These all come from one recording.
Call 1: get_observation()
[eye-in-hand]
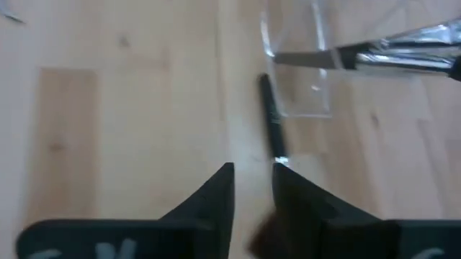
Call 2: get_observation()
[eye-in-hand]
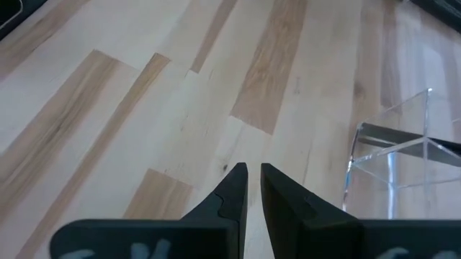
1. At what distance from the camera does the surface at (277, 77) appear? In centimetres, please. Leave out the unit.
26
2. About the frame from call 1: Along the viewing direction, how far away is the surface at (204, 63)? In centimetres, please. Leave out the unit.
20
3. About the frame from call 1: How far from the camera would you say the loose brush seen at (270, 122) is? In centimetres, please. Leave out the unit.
19
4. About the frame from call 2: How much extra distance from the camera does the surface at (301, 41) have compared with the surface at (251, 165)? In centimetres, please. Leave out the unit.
8
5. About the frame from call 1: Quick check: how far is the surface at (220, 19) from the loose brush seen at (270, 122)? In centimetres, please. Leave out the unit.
10
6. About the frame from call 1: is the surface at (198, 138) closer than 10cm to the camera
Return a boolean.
false
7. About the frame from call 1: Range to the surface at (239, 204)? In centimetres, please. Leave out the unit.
17
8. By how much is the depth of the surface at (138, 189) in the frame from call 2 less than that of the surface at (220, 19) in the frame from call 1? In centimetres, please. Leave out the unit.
4
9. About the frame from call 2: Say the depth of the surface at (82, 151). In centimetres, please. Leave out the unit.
17
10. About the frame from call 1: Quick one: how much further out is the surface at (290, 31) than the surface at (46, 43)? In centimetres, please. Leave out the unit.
5
